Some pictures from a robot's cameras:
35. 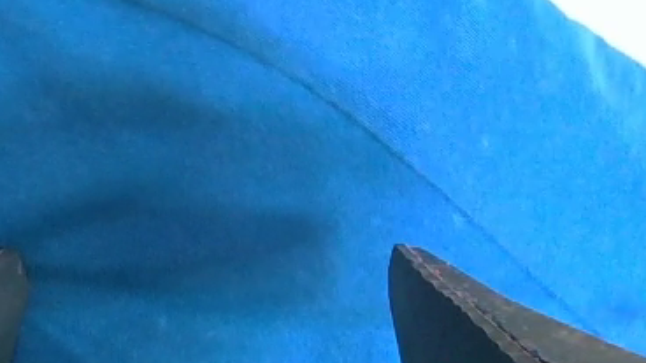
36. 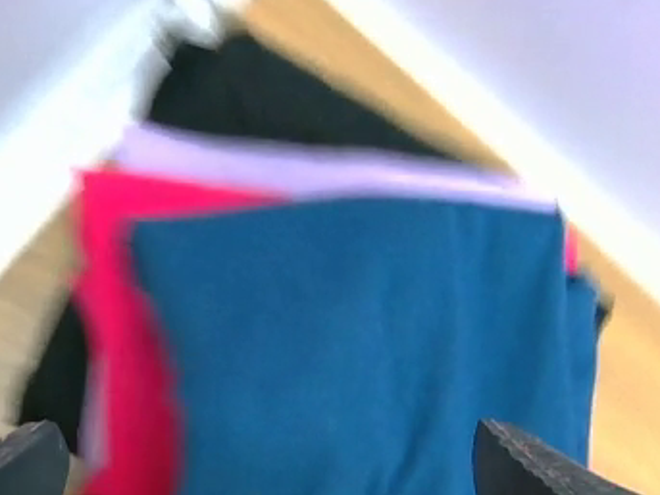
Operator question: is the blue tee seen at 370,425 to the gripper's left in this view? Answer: no
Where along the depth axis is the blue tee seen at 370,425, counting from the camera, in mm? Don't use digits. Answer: three hundred twenty-six millimetres
